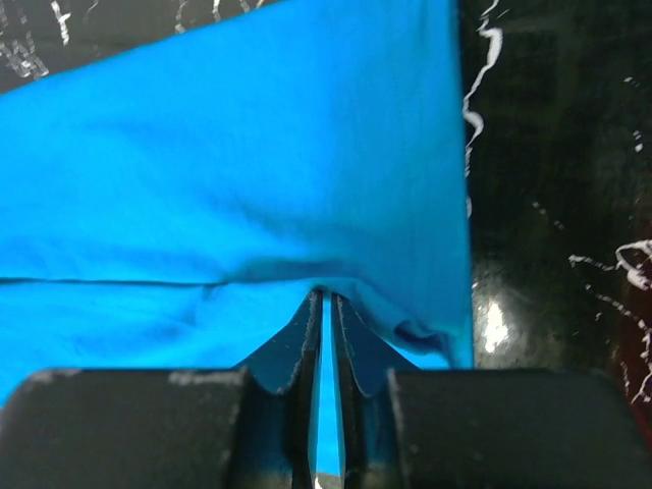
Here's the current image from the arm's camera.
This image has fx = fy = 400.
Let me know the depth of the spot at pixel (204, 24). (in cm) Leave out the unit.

14.7

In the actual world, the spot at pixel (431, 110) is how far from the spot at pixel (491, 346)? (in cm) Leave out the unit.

9.2

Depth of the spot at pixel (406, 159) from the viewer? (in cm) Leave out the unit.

13.8

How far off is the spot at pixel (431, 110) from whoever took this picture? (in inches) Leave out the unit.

5.1

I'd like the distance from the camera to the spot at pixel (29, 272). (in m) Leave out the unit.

0.243

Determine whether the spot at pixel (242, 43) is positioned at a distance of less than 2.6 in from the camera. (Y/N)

N.

